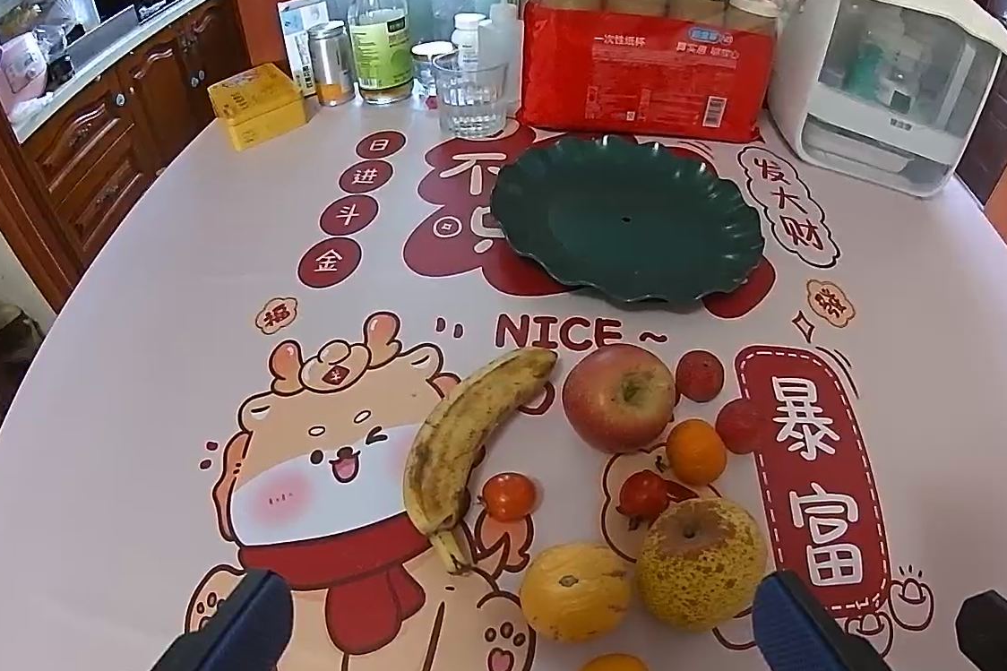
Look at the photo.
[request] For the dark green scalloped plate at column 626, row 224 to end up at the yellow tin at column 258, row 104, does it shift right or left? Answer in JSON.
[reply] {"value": "left"}
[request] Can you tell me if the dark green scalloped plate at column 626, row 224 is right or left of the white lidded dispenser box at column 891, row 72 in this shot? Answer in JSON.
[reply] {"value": "left"}
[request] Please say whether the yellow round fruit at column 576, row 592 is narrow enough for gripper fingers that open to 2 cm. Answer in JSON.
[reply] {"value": false}
